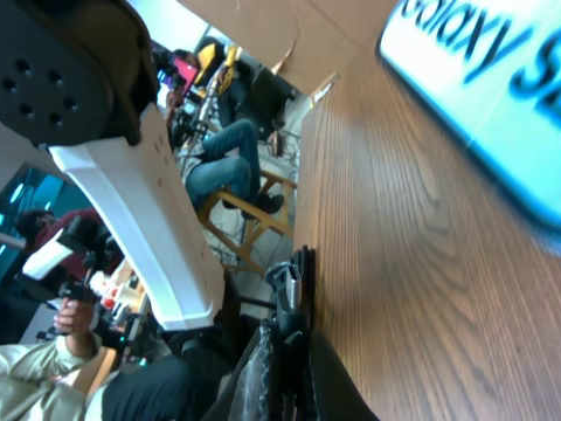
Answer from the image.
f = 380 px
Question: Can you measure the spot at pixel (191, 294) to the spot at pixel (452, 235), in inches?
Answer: About 9.3 inches

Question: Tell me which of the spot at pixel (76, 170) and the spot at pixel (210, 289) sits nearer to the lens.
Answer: The spot at pixel (76, 170)

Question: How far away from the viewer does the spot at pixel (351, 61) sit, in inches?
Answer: About 29.4 inches

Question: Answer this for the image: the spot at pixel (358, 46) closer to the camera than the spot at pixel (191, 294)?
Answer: No

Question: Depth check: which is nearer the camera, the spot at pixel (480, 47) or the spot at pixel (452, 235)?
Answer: The spot at pixel (452, 235)

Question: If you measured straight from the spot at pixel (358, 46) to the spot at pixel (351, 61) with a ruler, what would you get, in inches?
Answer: About 1.4 inches

